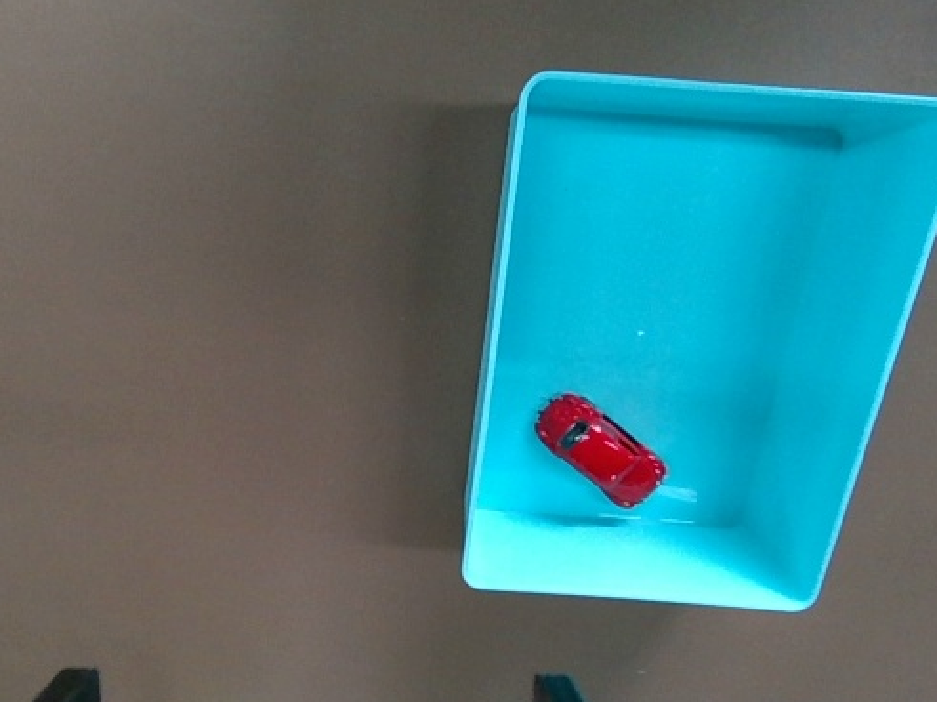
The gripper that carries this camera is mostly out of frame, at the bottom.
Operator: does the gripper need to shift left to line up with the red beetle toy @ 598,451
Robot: No
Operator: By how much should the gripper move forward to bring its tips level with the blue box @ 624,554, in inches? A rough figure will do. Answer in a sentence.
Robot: Moving straight along its axis, the tool tip reaches the level of the blue box @ 624,554 after 14 inches.
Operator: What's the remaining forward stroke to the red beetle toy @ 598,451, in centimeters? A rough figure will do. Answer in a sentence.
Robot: The along-axis distance from the fingertips to the red beetle toy @ 598,451 works out to 36 centimeters.
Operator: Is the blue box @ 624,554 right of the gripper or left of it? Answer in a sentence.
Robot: The blue box @ 624,554 is positioned to the gripper's right.
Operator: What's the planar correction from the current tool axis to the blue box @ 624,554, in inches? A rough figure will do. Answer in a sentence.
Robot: In gripper coordinates, pointing the fingers straight at the blue box @ 624,554 calls for a shift of 8 inches right and 3 inches down.
